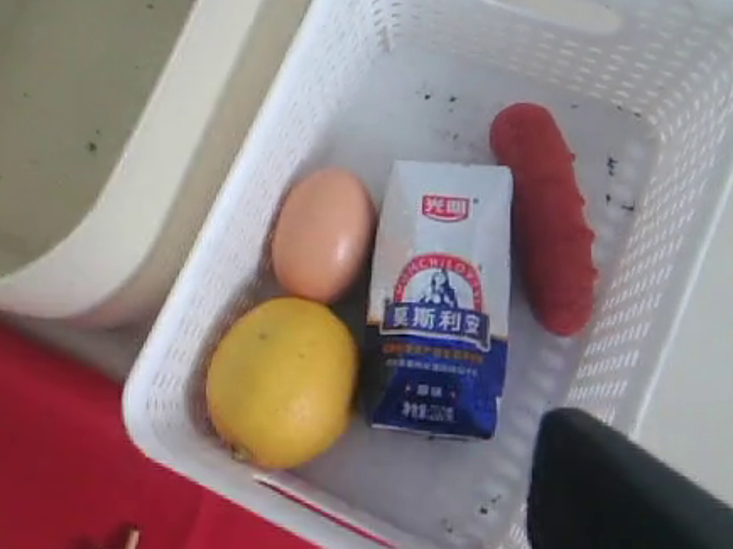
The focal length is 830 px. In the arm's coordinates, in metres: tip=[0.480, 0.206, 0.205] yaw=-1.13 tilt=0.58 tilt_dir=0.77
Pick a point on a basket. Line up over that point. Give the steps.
Basket: at (450, 16)
Spot straight below the gripper: (352, 423)
Error right in the picture ≈ 0.041 m
Error up in the picture ≈ 0.164 m
Picture right, in the arm's axes = (cos(yaw), sin(yaw)) = (cos(-1.13), sin(-1.13)) = (0.427, -0.904)
Picture up, in the arm's axes = (-sin(yaw), cos(yaw)) = (0.904, 0.427)
Move = error right × picture right + error up × picture up = 0.041 × (0.427, -0.904) + 0.164 × (0.904, 0.427) = (0.166, 0.033) m
New position = tip + move = (0.480, 0.206) + (0.166, 0.033) = (0.646, 0.239) m
Length of the move = √(0.166² + 0.033²) = 0.169 m
Already lined up (within 0.02 m)? 0.169 ≥ 0.02, so no
